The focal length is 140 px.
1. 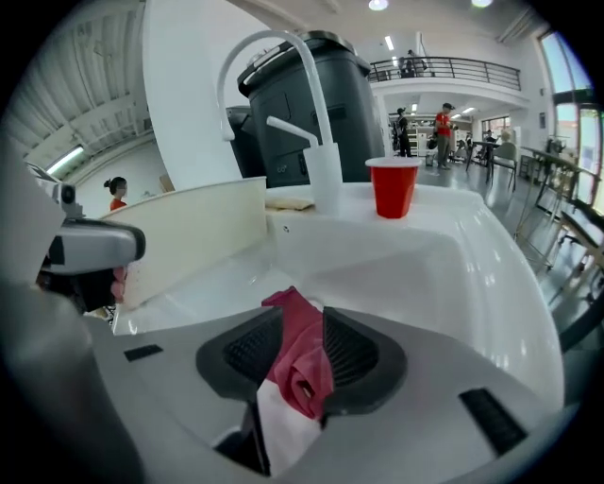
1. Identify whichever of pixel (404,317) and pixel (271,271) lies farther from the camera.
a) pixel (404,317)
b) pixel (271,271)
b)
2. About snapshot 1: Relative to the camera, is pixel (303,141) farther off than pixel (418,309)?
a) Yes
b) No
a)
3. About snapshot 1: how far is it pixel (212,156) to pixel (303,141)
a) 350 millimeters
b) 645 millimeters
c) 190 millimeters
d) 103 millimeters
a)
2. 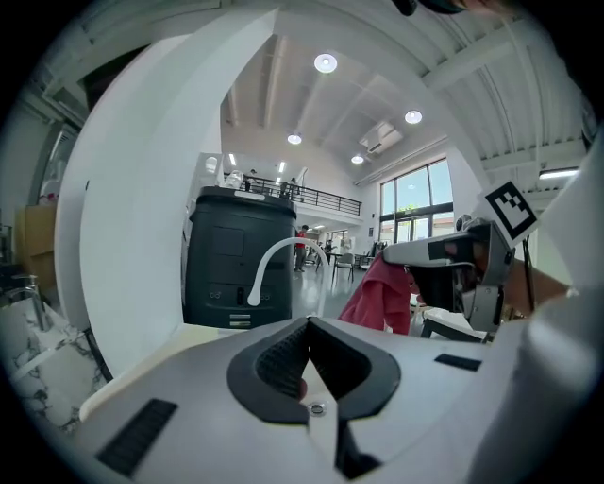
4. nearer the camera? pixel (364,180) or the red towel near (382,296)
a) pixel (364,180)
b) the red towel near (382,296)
b)
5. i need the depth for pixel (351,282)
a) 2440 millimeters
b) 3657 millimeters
b)
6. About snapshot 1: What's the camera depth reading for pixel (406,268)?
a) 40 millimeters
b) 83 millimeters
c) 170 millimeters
c)
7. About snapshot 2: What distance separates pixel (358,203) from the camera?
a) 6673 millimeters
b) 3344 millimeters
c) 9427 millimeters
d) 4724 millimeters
a)
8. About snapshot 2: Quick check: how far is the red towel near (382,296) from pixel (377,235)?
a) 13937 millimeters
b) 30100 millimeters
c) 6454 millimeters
c)
